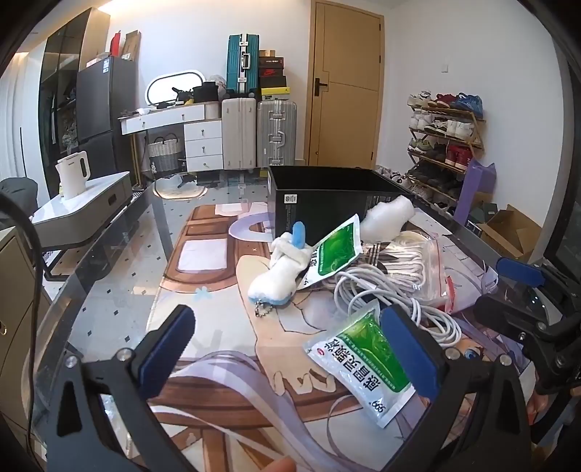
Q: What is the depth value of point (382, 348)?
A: 0.136 m.
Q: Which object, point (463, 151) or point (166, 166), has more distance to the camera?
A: Point (166, 166).
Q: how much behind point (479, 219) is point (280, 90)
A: 0.667 m.
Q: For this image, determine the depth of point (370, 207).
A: 0.249 m.
